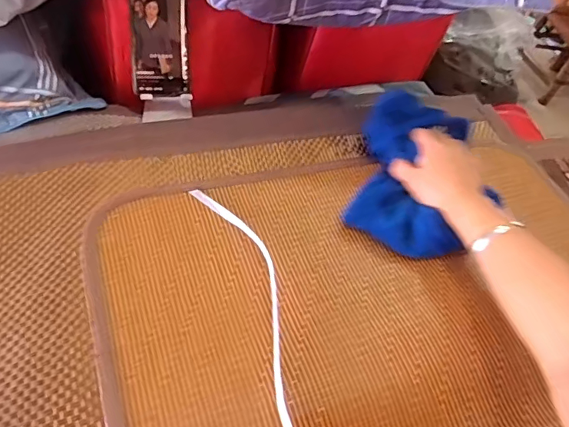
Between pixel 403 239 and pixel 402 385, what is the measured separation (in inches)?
6.23

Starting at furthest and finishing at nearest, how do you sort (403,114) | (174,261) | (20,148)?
(403,114), (20,148), (174,261)

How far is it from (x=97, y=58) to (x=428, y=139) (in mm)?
482

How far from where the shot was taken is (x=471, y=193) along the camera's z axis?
1.681 ft

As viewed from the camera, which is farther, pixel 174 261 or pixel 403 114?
pixel 403 114

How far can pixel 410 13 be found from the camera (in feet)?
2.011

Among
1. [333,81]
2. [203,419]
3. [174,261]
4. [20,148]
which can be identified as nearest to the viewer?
[203,419]

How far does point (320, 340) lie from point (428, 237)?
0.547 feet

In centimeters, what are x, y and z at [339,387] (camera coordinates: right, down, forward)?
(4.8, 15.3, 41.5)

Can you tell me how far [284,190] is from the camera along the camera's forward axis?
0.557 meters

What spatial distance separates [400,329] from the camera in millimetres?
457

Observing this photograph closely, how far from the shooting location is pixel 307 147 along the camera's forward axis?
606 mm

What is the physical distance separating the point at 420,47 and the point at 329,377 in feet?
2.159

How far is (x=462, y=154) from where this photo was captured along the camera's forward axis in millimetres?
553

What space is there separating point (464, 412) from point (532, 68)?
262.5cm

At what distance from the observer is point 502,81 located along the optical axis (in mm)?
1113

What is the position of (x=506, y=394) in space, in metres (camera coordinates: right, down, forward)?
(0.206, 0.168, 0.440)

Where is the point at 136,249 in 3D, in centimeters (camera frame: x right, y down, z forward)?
(-14.7, 3.6, 46.9)

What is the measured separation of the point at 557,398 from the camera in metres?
0.359

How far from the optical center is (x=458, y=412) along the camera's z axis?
0.426m

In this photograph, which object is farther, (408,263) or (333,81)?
(333,81)

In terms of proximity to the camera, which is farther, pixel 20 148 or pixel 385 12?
pixel 385 12

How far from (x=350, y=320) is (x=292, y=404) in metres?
0.101
